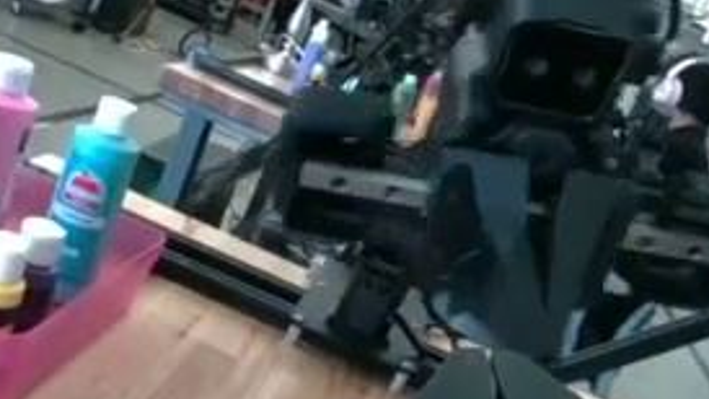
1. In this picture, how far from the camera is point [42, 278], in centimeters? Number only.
54.3
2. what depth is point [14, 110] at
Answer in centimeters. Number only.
62.9
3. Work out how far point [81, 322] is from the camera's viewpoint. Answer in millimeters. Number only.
589
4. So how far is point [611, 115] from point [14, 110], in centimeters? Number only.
46.5
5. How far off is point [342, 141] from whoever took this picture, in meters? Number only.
0.314
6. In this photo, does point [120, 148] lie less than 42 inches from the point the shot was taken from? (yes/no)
Yes.
